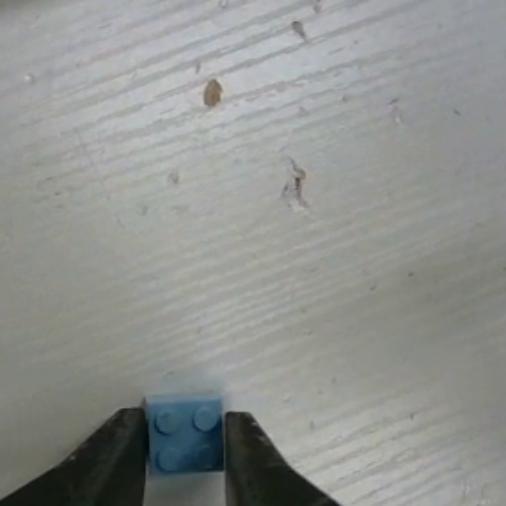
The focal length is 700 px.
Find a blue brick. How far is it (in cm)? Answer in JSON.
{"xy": [187, 425], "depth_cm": 14.9}
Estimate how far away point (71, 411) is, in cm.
15.1
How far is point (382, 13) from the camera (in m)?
0.157
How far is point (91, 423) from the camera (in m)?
0.152
